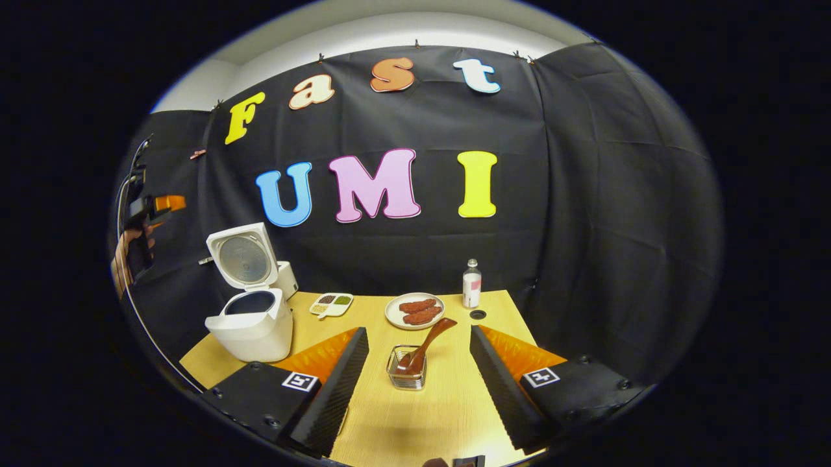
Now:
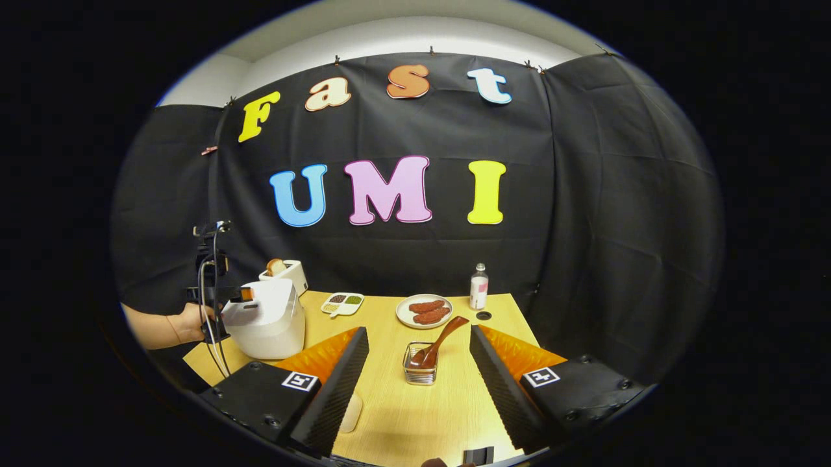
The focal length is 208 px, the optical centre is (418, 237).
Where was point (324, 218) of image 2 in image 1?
[310, 217]
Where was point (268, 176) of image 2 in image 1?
[254, 176]
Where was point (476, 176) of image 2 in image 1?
[465, 167]
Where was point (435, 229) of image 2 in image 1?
[425, 225]
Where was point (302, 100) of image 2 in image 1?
[286, 99]
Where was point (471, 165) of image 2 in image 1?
[460, 156]
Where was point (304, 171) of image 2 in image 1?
[289, 170]
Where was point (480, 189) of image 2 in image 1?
[471, 181]
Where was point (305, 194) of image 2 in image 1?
[291, 194]
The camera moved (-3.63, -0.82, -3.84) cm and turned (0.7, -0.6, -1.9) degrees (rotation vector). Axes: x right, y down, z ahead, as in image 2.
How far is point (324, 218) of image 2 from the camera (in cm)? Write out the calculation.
In image 1: (310, 217)
Lens distortion: too large to triangulate
Depth ≈ 87.6 cm
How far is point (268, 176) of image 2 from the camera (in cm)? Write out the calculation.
In image 1: (254, 176)
Lens distortion: too large to triangulate
Depth ≈ 77.6 cm
